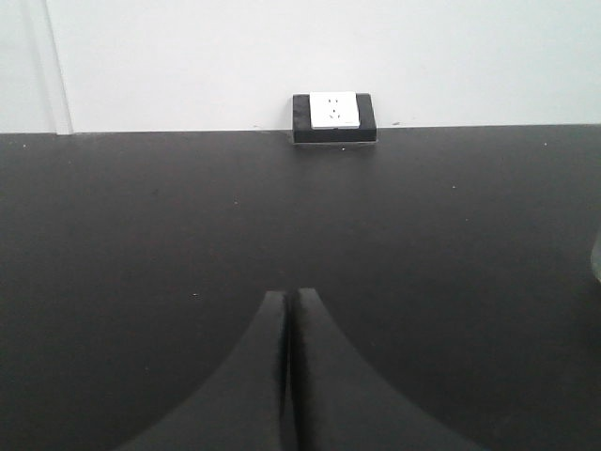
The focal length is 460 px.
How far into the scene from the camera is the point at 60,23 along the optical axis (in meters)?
0.80

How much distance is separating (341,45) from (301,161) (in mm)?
249

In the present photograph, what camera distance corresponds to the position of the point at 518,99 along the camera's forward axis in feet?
2.88

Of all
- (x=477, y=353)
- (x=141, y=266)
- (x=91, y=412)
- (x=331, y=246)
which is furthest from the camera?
(x=331, y=246)

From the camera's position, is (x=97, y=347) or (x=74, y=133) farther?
(x=74, y=133)

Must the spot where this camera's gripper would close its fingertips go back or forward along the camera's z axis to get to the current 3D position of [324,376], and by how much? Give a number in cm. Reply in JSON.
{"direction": "back", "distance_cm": 4.3}

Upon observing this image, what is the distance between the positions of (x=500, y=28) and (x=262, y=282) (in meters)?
0.68

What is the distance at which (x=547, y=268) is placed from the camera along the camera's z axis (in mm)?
442

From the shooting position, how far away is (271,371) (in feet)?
0.26

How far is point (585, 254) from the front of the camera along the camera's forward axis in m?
0.46

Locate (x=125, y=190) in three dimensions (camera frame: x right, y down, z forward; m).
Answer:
(-0.220, -0.020, 0.626)

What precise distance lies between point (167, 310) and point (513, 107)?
774 millimetres

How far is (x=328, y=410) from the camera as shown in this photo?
0.221 feet

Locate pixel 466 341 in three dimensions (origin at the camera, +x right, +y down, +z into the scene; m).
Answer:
(0.132, 0.102, 0.349)

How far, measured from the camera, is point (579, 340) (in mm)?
350

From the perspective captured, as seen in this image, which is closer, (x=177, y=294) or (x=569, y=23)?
(x=177, y=294)

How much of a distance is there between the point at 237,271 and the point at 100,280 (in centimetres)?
12.3

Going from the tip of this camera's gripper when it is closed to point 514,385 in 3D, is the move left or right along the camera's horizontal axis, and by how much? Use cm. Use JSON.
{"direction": "right", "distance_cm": 14.8}

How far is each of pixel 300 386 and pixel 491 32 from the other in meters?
0.88

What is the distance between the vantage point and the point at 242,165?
708 mm

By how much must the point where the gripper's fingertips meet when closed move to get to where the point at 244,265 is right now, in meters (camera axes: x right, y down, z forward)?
(-0.044, 0.028, 0.328)

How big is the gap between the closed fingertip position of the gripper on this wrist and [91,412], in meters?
0.23

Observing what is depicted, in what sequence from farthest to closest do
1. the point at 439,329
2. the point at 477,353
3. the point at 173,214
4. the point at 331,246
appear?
the point at 173,214
the point at 331,246
the point at 439,329
the point at 477,353

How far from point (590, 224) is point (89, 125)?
2.677ft

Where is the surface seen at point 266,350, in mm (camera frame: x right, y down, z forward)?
(-4, 27, 86)

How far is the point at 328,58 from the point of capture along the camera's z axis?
83.8cm

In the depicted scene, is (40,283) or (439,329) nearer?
(439,329)
